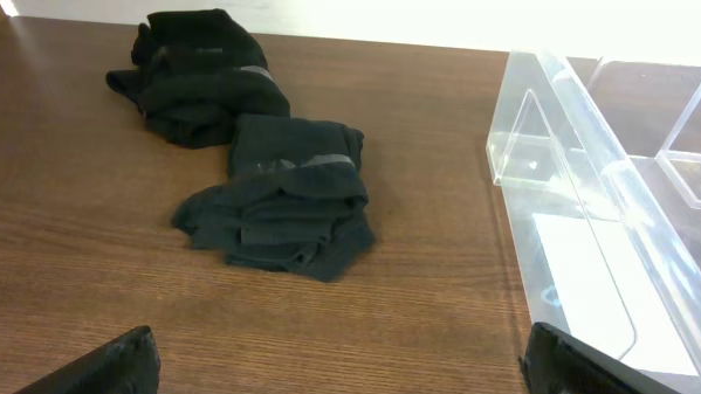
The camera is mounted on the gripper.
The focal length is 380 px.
Question: To get the tool pointing straight at the black garment seen at (x=199, y=82), which way do I go and by how much?
[A] 135 mm right and 26 mm up [B] 135 mm right and 26 mm down [C] 135 mm left and 26 mm down [D] 135 mm left and 26 mm up
Answer: [D]

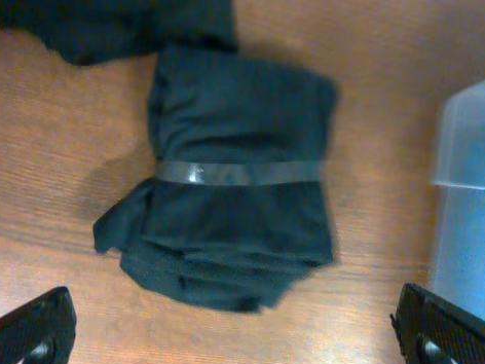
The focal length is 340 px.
Question: To get the tool pointing straight at the black garment seen at (x=99, y=31), which way do I go and by how much?
[A] 77 mm right and 68 mm down [B] 77 mm right and 68 mm up [C] 77 mm left and 68 mm up [D] 77 mm left and 68 mm down
Answer: [C]

